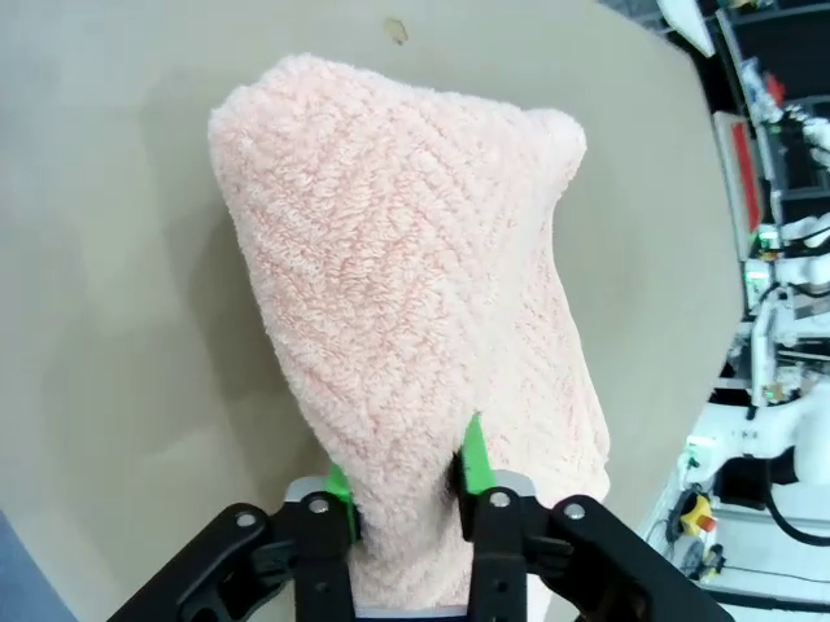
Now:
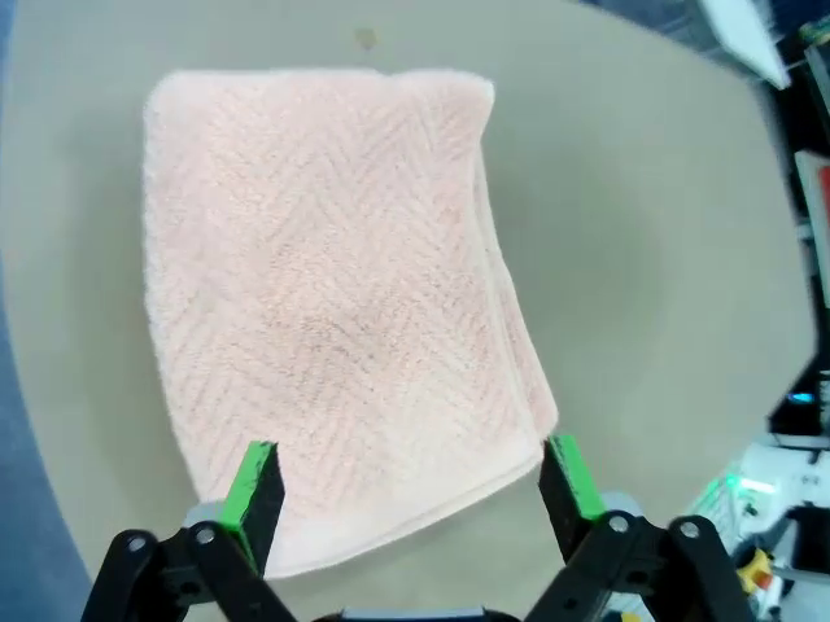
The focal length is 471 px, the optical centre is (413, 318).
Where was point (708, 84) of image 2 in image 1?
[665, 66]
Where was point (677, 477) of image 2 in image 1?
[659, 460]
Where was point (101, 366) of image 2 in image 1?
[145, 525]
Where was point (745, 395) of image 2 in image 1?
[701, 371]
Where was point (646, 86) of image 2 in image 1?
[626, 76]
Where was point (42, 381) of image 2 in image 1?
[69, 563]
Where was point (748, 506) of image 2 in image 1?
[691, 459]
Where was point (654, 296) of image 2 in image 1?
[643, 297]
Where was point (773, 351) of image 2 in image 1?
[718, 323]
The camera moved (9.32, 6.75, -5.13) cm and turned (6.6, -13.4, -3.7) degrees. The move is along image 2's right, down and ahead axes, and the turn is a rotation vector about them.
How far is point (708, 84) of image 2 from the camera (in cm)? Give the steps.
Same point in image 1: (665, 66)
Lens distortion: too large to triangulate
Estimated depth ~ 59.6 cm
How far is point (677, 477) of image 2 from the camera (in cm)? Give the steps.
Same point in image 1: (659, 460)
Lens distortion: too large to triangulate
Estimated depth ~ 43.6 cm
